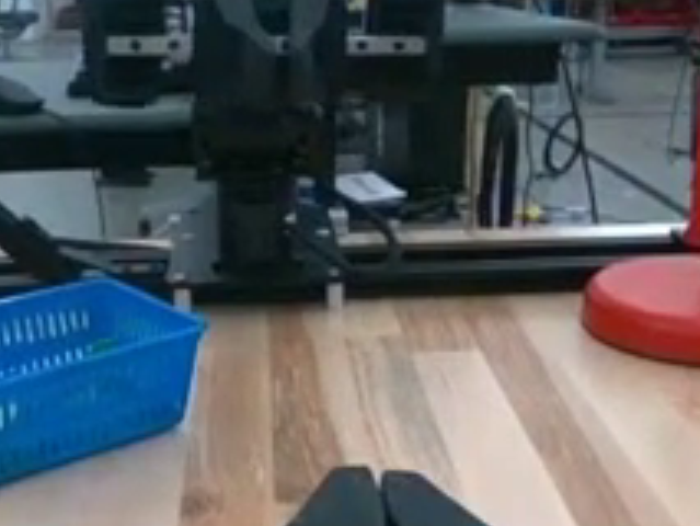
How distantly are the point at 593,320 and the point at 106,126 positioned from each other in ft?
2.081

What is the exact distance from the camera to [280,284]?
741mm

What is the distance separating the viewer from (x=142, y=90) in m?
0.607

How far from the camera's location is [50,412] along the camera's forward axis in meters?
0.498

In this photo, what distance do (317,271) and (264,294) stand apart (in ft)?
0.131

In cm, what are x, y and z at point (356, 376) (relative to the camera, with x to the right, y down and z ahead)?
(0.3, 6.7, 62.9)

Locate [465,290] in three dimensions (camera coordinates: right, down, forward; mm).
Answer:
(81, 21, 775)

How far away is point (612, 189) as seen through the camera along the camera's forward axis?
11.623 feet

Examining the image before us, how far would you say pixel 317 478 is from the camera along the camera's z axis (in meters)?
0.507

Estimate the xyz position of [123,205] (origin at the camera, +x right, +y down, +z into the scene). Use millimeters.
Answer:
(-257, -63, 1197)

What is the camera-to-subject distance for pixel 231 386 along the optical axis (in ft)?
2.009

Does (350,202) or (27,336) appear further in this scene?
(350,202)

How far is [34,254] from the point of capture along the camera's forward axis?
735mm

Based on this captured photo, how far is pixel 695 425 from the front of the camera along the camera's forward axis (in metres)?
0.564

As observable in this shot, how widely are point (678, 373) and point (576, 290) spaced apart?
153 mm

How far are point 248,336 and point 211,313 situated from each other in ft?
0.173

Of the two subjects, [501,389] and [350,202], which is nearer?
[501,389]

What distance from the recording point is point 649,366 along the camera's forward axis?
63.8 cm

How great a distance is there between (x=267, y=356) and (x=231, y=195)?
0.141 meters

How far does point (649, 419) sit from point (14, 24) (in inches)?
157.00
